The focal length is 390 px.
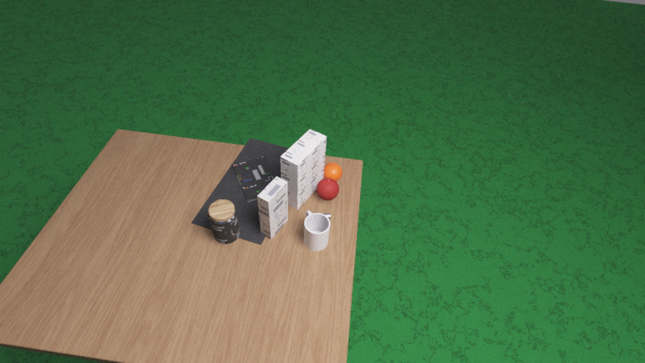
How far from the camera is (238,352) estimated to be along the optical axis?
0.96 m

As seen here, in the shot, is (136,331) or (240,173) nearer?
(136,331)

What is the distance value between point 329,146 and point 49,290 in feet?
6.42

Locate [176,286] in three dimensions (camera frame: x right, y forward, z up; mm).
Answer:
(-398, 1067, -286)

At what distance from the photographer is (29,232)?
2.15 metres

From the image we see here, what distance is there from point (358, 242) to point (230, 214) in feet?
4.11

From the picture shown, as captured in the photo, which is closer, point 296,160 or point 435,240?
point 296,160

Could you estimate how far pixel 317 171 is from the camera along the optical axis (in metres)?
1.26

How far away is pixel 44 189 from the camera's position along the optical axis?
235.4cm

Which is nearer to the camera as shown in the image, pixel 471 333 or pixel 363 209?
pixel 471 333

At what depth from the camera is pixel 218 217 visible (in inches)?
42.35

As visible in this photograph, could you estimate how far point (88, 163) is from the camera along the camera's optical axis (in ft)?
8.26

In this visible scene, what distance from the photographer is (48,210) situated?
7.390 feet

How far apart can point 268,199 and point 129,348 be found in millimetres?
492

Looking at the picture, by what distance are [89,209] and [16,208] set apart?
1456 millimetres

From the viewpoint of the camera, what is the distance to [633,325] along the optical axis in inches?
77.65

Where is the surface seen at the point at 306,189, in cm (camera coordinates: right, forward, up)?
(-5.2, 125.2, -2.4)
